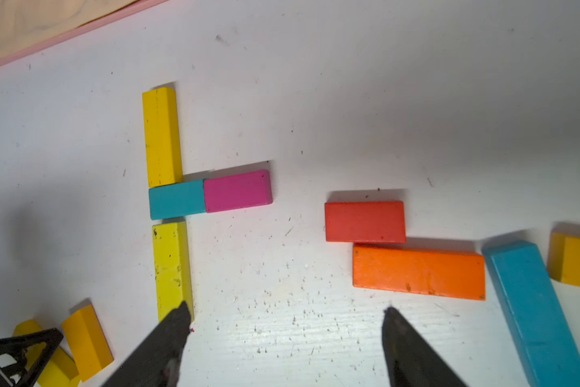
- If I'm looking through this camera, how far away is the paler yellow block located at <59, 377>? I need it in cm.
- 27.7 centimeters
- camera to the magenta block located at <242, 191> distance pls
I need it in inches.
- 9.4 inches
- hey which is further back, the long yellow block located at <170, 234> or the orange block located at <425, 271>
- the long yellow block
